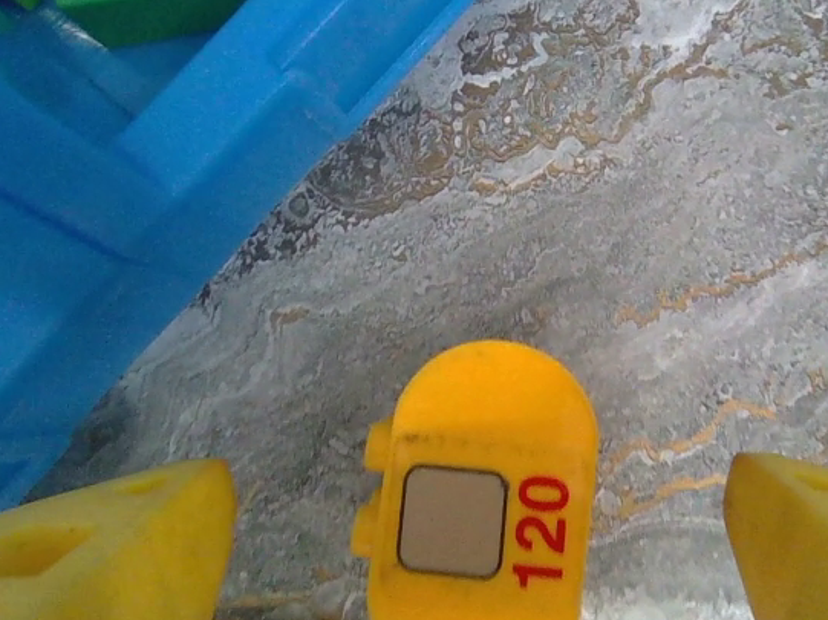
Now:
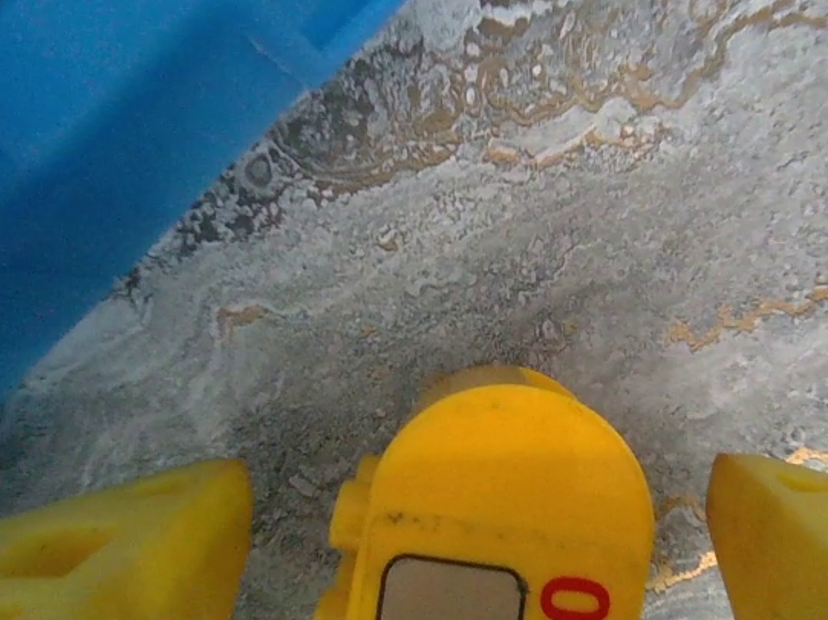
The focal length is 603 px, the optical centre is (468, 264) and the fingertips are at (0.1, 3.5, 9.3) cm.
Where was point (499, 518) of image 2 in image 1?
[486, 435]
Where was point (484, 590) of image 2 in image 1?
[477, 488]
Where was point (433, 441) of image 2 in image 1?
[436, 382]
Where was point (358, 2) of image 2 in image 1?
[373, 78]
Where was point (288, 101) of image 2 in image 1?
[323, 152]
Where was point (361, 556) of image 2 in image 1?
[388, 471]
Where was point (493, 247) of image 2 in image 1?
[480, 254]
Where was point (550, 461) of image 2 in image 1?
[521, 392]
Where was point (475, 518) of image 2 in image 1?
[468, 436]
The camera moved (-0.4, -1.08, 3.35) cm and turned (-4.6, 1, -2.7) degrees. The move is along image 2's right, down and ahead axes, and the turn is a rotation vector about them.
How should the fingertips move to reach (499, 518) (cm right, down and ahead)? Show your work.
Match in image 1: (486, 435)
Lens distortion: small
Corrected for the turn = (486, 435) rotated by (4.6, -1, 2.7) degrees = (468, 384)
Parallax in y = 384 − 518 = -134 px
Pixels from centre = 384 − 264 = 120 px
Depth = (focal length × move down − pixels from centre × move ahead) ÷ parallax = (603 × (-1.08) − 120 × 3.35) ÷ (-134) = (-651.24 − 402) ÷ (-134) = -1053.24 ÷ (-134) = 7.9 cm
Right of the camera = (x − centre x) × depth ÷ focal length = (499 − 468) × 7.9 ÷ 603 = 0.4 cm
Down from the camera = (y − centre y) × depth ÷ focal length = (518 − 264) × 7.9 ÷ 603 = 3.3 cm
Offset = (right, down, depth) − fingertips = (0.4, 3.3, 7.9) − (0.1, 3.5, 9.3) = (0.3, -0.2, -1.4) cm
Between the fingers? yes
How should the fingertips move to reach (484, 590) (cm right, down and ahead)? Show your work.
Match in image 1: (477, 488)
Lens distortion: small
Corrected for the turn = (477, 488) rotated by (4.6, -1, 2.7) degrees = (457, 434)
Parallax in y = 434 − 590 = -156 px
Pixels from centre = 434 − 264 = 170 px
Depth = (focal length × move down − pixels from centre × move ahead) ÷ parallax = (603 × (-1.08) − 170 × 3.35) ÷ (-156) = (-651.24 − 569.5) ÷ (-156) = -1220.74 ÷ (-156) = 7.8 cm
Right of the camera = (x − centre x) × depth ÷ focal length = (484 − 468) × 7.8 ÷ 603 = 0.2 cm
Down from the camera = (y − centre y) × depth ÷ focal length = (590 − 264) × 7.8 ÷ 603 = 4.2 cm
Offset = (right, down, depth) − fingertips = (0.2, 4.2, 7.8) − (0.1, 3.5, 9.3) = (0.1, 0.7, -1.5) cm
Between the fingers? yes
